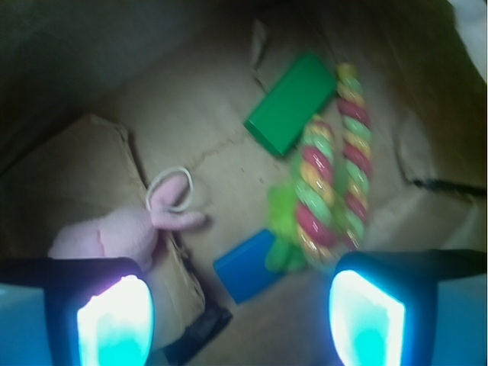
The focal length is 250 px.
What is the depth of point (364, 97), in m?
0.17
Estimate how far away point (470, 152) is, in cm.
12.1
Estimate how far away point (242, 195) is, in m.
0.18
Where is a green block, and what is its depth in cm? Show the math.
Position in the image: (307, 85)
Edge pixels: (260, 143), (324, 67)
Size in the image = √((324 − 260)² + (143 − 67)²) = 99 px
Actual size ≈ 6.3 cm
Distance = focal length × actual size / size in the image = 250 × 6.3 / 99 = 15.9 cm
